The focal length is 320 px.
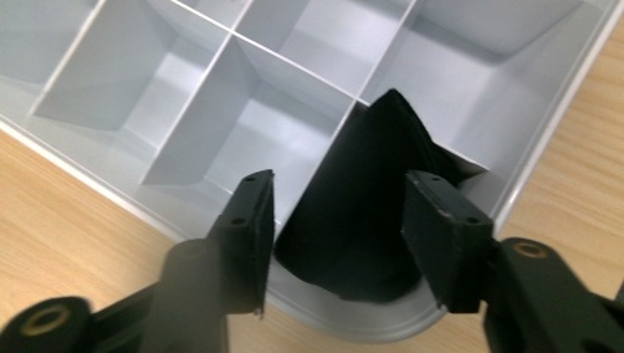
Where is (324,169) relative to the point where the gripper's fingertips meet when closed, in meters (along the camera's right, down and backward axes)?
(-0.004, -0.009, -0.015)

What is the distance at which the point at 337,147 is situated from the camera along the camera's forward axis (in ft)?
0.419

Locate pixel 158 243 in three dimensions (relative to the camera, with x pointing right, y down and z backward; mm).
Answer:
(-91, 40, -189)

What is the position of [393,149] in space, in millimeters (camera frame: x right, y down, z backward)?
(31, -10, -122)

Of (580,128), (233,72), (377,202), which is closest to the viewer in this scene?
(377,202)

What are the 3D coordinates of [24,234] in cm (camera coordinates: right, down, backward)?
(-17.7, 3.6, -19.6)

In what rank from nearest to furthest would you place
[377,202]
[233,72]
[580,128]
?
1. [377,202]
2. [233,72]
3. [580,128]

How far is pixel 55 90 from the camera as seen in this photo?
0.476 feet

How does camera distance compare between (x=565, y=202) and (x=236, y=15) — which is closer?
(x=565, y=202)

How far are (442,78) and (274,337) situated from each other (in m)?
0.176

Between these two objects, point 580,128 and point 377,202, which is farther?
point 580,128

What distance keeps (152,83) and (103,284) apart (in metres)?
0.125

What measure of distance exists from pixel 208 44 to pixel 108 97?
62 mm

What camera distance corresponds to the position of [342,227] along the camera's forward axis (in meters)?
0.125

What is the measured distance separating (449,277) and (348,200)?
0.191 feet

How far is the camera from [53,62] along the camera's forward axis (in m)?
0.198

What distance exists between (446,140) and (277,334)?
0.146m

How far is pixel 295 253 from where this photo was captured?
0.419ft

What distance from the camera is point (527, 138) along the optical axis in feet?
0.364

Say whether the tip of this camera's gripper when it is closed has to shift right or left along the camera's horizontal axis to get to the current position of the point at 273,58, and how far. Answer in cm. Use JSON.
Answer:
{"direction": "left", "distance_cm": 2.6}

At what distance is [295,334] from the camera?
17.8 centimetres

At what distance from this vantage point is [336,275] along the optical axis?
126mm

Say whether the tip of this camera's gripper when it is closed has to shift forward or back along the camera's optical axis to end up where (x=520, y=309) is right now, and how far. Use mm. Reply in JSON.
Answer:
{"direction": "back", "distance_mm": 58}

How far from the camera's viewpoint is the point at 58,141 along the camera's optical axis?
127 millimetres

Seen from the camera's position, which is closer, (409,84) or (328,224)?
(328,224)

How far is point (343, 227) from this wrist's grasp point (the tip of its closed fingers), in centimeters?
1.9

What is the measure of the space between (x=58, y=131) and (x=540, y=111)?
19.4cm
